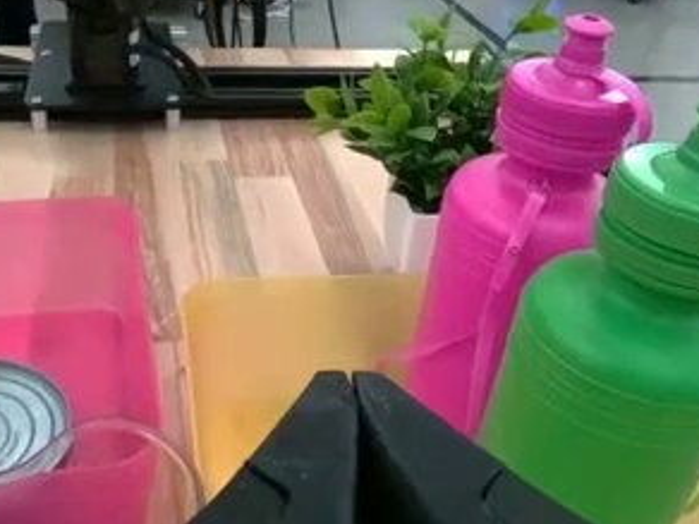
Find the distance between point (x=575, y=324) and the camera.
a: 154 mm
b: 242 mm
b
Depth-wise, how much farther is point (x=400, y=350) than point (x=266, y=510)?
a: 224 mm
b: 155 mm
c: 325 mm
c
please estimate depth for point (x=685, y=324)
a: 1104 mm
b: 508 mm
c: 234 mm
c
